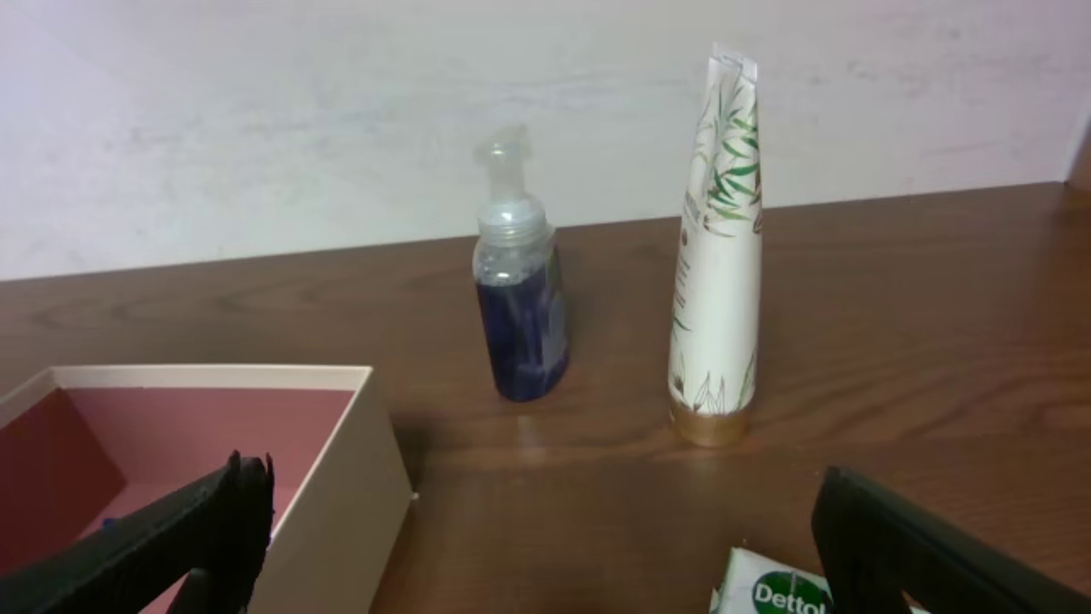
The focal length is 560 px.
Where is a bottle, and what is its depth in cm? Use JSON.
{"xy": [517, 265], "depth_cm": 32.6}
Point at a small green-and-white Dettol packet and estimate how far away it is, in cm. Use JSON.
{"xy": [767, 587], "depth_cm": 21.6}
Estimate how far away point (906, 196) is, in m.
0.587
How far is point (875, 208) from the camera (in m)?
0.570
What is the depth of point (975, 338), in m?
0.378
